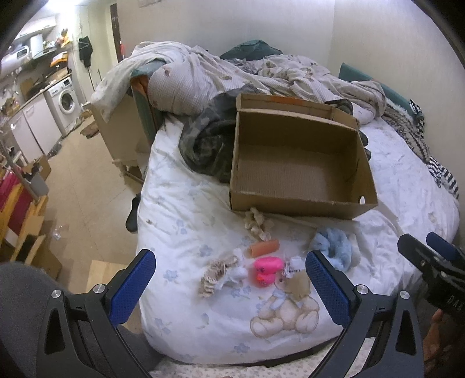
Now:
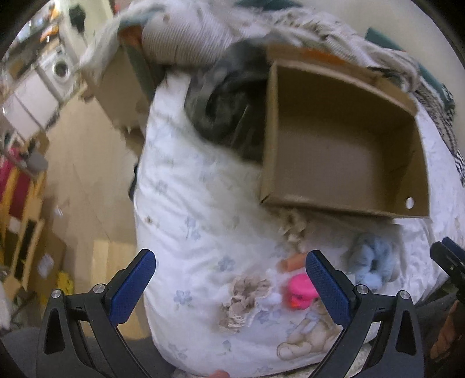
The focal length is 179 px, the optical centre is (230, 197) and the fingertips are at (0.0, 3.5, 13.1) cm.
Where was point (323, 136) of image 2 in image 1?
[282, 159]
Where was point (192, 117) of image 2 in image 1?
[184, 153]
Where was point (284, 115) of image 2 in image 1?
[250, 148]
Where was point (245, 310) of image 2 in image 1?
[217, 276]
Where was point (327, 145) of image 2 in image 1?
[285, 166]
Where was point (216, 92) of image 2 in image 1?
[201, 134]
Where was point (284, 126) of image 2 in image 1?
[249, 153]
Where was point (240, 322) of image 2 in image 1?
[213, 283]
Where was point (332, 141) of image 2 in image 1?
[291, 162]
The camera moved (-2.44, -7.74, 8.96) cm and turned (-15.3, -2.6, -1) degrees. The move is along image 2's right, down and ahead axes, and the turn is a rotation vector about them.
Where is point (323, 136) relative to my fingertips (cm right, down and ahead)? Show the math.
In image 1: (282, 159)
Lens distortion: too large to triangulate
Depth by eye: about 27.0 cm
Right of the camera: about 16.4 cm
Down from the camera: about -10.7 cm
Offset = (right, down, depth) - fingertips = (16.4, -10.7, 27.0) - (0.0, 3.5, 13.1) = (16.4, -14.2, 13.9) cm
Between the fingers? no
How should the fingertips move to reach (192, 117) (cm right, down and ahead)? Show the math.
In image 1: (184, 153)
Lens distortion: too large to triangulate
Depth by eye: about 27.4 cm
Right of the camera: about -6.4 cm
Down from the camera: about -13.5 cm
Offset = (right, down, depth) - fingertips = (-6.4, -13.5, 27.4) - (0.0, 3.5, 13.1) = (-6.4, -17.0, 14.3) cm
Between the fingers? no
